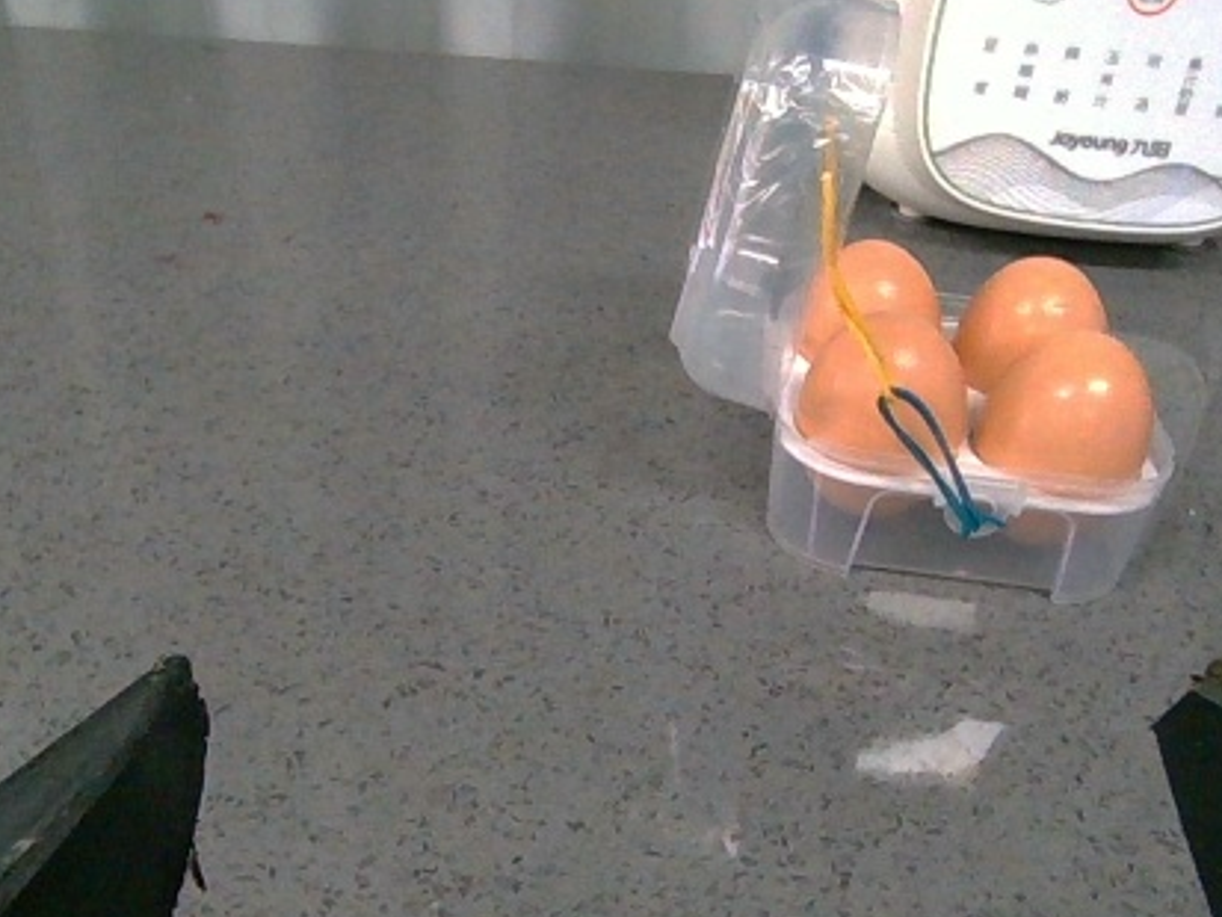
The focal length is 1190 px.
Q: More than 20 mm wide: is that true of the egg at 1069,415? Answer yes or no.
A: Yes
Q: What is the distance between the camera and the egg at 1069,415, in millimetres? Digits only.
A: 293
